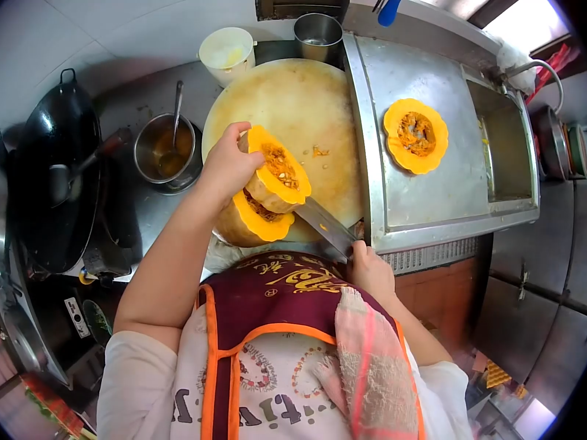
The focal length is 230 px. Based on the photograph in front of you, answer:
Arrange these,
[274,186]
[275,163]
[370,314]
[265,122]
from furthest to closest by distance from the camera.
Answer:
[265,122], [275,163], [274,186], [370,314]

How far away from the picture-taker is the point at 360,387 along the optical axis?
0.460ft

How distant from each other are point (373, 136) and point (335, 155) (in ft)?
0.29

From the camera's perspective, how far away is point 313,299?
226mm

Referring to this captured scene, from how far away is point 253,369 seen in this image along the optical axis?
16.3 cm

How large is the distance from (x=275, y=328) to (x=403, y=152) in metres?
0.38

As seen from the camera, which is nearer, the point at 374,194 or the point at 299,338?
the point at 299,338

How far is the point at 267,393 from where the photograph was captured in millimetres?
143

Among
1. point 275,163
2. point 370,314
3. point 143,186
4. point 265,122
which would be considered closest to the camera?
point 370,314

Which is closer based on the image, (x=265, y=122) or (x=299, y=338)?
(x=299, y=338)

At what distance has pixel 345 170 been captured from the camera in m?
0.45

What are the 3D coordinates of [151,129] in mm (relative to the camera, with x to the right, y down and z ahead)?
(-320, -207, 412)

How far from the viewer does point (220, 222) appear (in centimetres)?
32.0

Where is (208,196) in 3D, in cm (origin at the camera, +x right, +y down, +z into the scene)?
(-9.6, -2.6, 24.2)

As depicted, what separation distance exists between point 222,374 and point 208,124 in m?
0.44

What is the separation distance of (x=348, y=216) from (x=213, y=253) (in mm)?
301

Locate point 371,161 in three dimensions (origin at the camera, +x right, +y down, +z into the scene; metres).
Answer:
(0.147, -0.108, 0.396)

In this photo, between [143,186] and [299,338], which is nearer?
[299,338]

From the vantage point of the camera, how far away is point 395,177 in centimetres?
41.8

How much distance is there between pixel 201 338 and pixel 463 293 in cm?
193.7

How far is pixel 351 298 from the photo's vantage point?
193 mm

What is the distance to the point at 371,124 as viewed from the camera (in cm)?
38.6

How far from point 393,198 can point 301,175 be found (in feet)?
0.63
